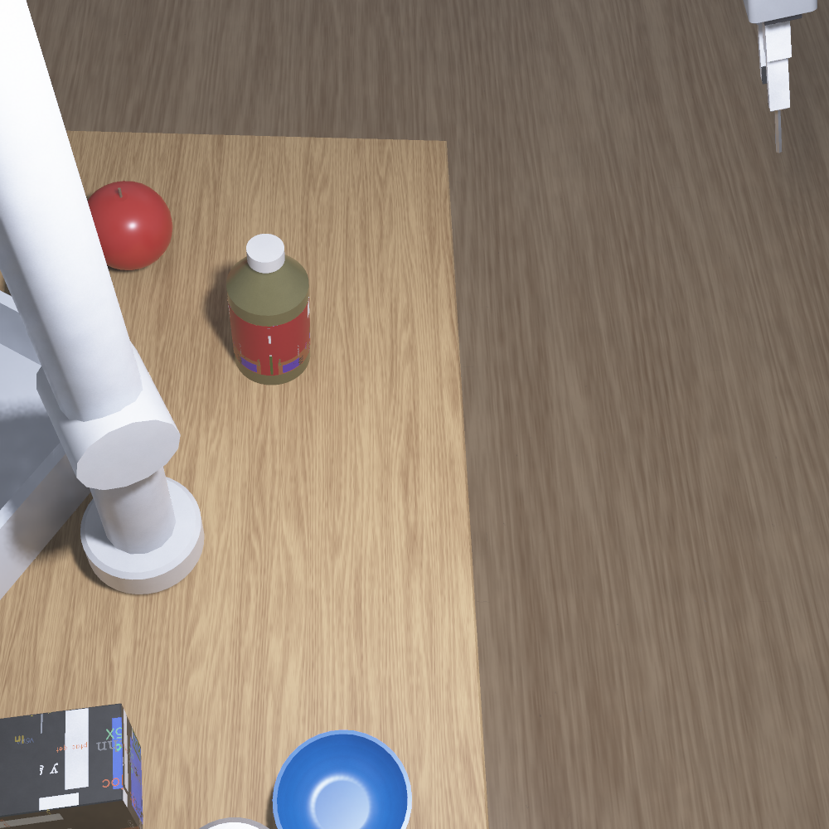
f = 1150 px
Prompt: Is the bottle seen at (x=269, y=312) nearer to the camera than the surface at (x=211, y=273), or the other way round?
Response: bottle seen at (x=269, y=312)

Prompt: At what distance from the camera does the surface at (x=445, y=734) appear (centimeters)?
Response: 85.2

Prompt: Now determine: the surface at (x=3, y=785) or the surface at (x=471, y=74), which is farther from the camera?
Response: surface at (x=471, y=74)

Prompt: From this vantage point, how far off is the surface at (x=624, y=362) (centimeters)?
Response: 179.9

Prompt: Please tell me the depth of the surface at (x=135, y=515) as seen from the camera. (in centimeters)
Response: 82.6

Prompt: The surface at (x=624, y=362) and the bottle seen at (x=269, y=312): distance (centimeters)?
Response: 97.8

Prompt: What is the distance between the camera and the surface at (x=749, y=43) (centimeters)?
Response: 224.0

